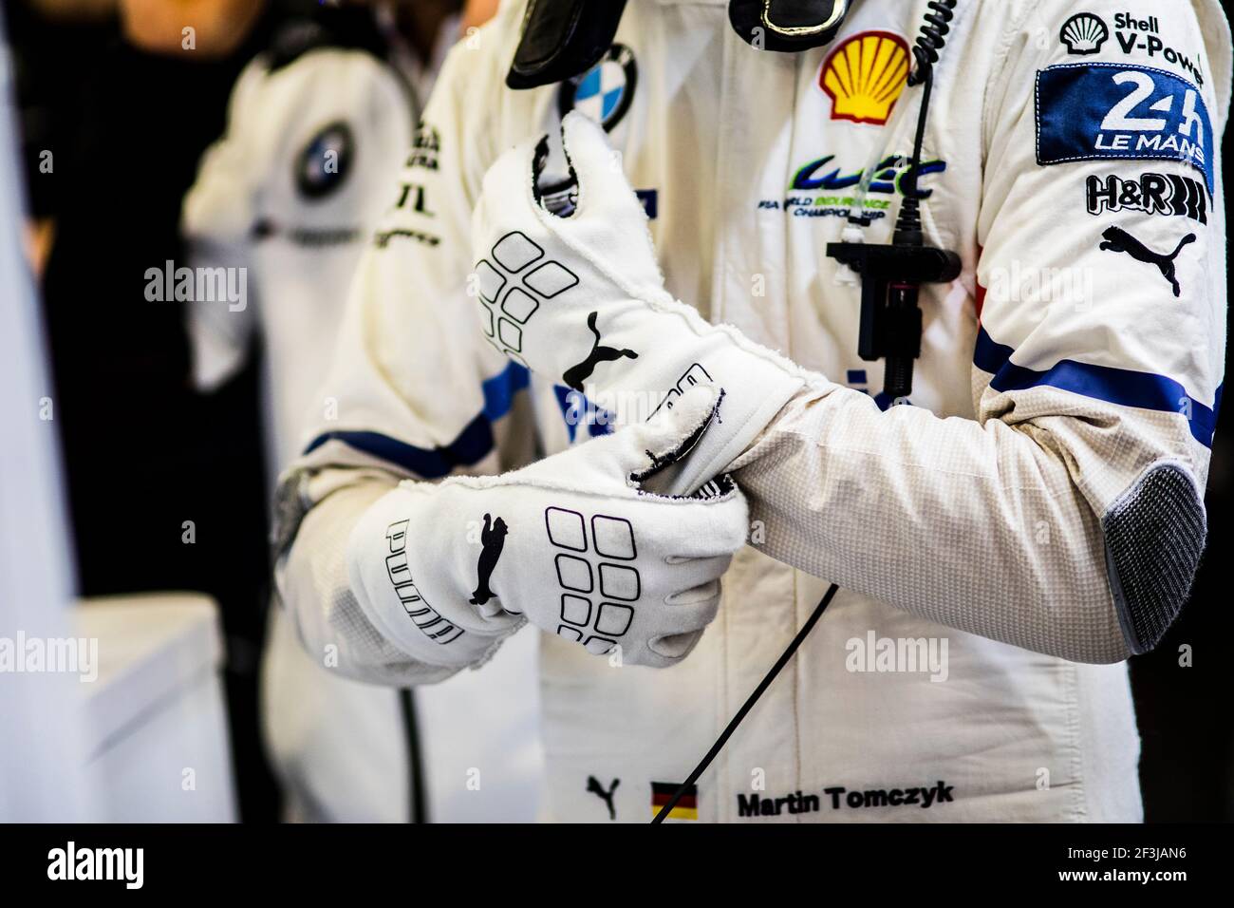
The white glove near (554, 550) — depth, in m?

Looks like 0.930 meters.

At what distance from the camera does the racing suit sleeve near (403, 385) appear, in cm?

It's about 110.3 centimeters away.

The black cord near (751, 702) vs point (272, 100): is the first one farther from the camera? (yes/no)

no

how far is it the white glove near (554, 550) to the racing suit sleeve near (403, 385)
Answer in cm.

Around 22.0 centimeters.

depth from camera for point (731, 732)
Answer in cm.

Looks like 105.4 centimeters.

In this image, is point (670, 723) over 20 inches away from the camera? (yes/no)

yes

